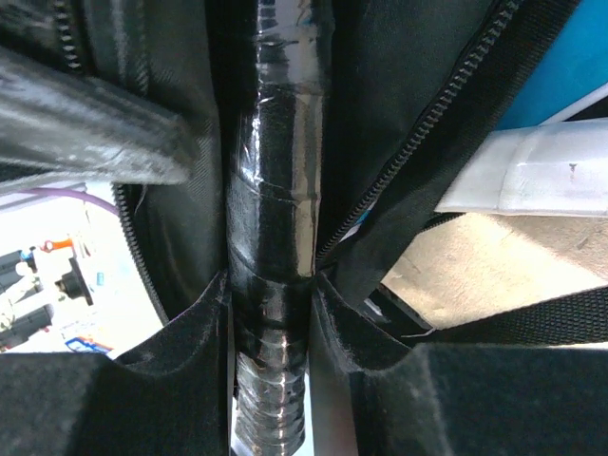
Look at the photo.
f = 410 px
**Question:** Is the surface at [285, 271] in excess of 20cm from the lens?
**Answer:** no

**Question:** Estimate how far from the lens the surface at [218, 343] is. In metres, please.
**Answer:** 0.084

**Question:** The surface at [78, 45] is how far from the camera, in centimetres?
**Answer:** 5.9

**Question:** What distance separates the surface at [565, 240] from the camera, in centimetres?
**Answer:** 14.8

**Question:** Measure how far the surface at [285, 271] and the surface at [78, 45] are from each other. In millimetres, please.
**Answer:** 70

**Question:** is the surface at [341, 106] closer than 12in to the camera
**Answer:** yes

